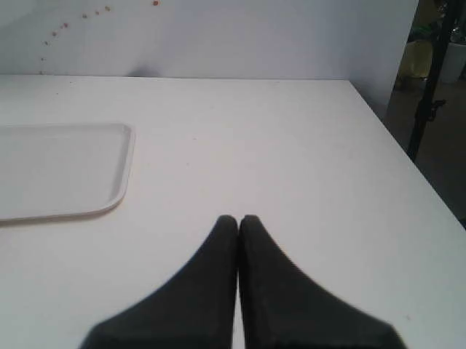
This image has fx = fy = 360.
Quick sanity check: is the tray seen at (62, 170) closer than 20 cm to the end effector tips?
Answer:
No.
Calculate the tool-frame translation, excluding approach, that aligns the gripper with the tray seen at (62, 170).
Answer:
21.1 cm left; 9.7 cm down.
